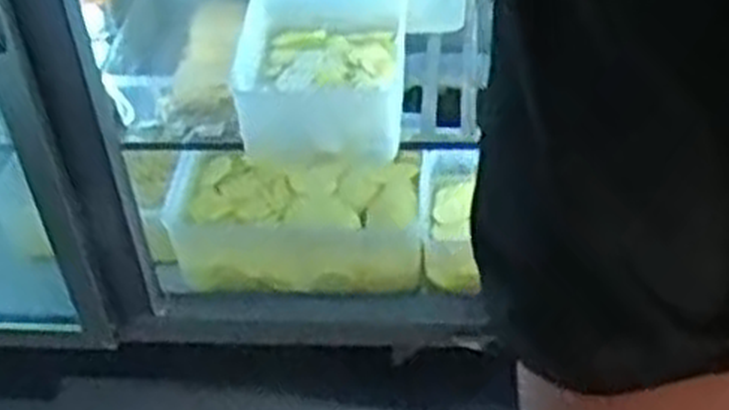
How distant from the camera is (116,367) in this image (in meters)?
1.659

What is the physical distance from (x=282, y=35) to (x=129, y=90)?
24.0 cm

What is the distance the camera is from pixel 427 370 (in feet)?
5.249

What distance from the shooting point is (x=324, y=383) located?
1.690m

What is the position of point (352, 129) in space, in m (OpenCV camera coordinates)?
(-0.016, -0.100, 1.406)

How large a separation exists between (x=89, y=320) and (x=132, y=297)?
0.252 ft

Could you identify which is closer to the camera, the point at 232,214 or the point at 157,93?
the point at 157,93

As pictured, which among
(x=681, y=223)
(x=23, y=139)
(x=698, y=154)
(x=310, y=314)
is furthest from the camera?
(x=310, y=314)

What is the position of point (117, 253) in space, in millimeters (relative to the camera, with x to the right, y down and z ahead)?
(-378, 74, 1614)

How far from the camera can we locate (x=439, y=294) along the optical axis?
1.596m

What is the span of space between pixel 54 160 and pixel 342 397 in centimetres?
57.5

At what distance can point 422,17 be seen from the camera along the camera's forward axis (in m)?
1.572

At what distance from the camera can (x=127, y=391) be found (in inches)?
65.14

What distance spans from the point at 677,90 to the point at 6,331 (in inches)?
60.15

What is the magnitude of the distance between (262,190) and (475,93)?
1.274 ft

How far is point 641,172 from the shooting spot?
0.907 feet

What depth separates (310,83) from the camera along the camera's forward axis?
1494mm

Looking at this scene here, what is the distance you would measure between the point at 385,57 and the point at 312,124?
0.202 m

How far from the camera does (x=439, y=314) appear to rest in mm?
1565

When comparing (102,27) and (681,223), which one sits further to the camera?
(102,27)

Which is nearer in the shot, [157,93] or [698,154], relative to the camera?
[698,154]

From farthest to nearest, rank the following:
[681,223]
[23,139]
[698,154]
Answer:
[23,139], [681,223], [698,154]

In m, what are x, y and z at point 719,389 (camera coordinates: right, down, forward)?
(0.114, 0.059, 0.344)
